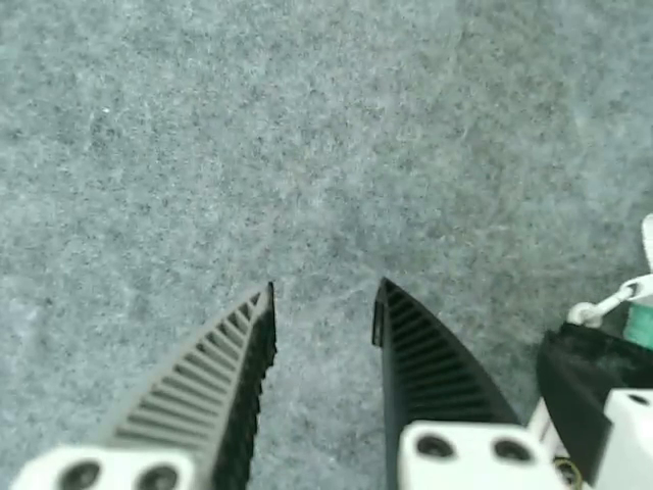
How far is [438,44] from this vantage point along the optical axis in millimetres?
179

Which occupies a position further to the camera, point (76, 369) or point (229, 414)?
point (76, 369)

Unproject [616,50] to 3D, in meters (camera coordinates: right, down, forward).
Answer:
(0.119, -0.080, 0.188)

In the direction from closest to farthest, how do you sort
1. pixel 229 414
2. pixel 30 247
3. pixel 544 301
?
pixel 229 414, pixel 30 247, pixel 544 301

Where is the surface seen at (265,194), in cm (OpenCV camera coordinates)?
(-2.3, -2.0, 17.8)

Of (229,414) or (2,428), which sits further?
(2,428)

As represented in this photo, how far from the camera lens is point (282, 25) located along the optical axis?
17.2cm

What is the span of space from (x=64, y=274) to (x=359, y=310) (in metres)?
0.113

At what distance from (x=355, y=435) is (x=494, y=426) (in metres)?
0.123

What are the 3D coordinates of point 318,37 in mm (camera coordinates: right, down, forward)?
(-2, -78, 174)

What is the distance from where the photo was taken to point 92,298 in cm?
17.4

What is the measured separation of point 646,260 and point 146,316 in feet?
0.688

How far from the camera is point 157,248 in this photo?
0.574 feet

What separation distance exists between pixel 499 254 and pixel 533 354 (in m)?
0.047

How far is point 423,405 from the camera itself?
0.286 feet

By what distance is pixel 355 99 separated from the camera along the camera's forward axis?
17.8 centimetres

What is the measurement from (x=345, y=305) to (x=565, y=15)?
0.476ft

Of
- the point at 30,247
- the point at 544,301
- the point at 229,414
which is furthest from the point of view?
the point at 544,301

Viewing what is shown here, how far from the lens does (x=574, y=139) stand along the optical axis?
0.623 feet

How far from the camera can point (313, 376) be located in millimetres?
187

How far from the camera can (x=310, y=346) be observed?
0.186 meters

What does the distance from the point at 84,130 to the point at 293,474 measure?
156 mm
